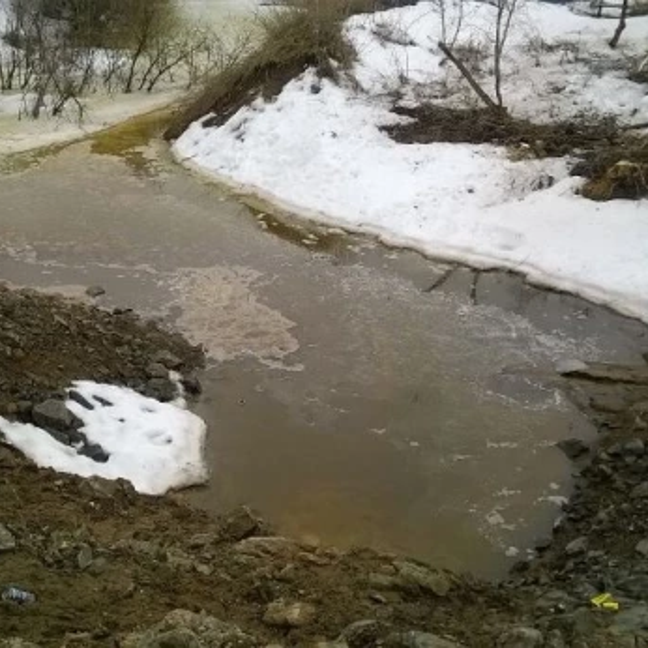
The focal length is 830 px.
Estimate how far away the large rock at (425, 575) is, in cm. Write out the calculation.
Endpoints: (391, 563), (450, 589)
True span ≈ 42.8 cm
Apparent span = √((450 − 391)² + (589 − 563)²) = 64 px
Depth = focal length × true span ÷ apparent span = 830 × 42.8 ÷ 64 = 555.1 cm
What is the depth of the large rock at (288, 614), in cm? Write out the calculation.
Endpoints: (264, 609), (314, 617)
True span ≈ 29.4 cm
Apparent span = √((314 − 264)² + (617 − 609)²) = 51 px
Depth = focal length × true span ÷ apparent span = 830 × 29.4 ÷ 51 = 478.5 cm
